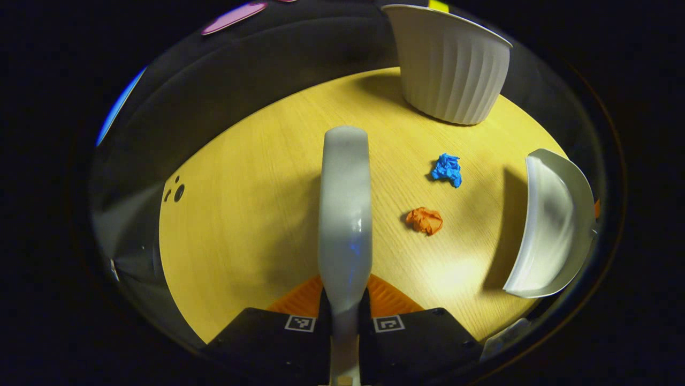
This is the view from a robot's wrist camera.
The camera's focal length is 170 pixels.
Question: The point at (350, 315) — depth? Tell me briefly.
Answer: The depth at the point at (350, 315) is 8.8 centimeters.

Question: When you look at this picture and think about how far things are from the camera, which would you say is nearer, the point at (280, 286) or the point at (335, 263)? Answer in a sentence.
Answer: Of the point at (280, 286) and the point at (335, 263), the shallower in depth is the point at (335, 263).

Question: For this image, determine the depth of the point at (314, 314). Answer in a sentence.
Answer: From the viewpoint of this photo, the point at (314, 314) is 7.5 centimeters away.

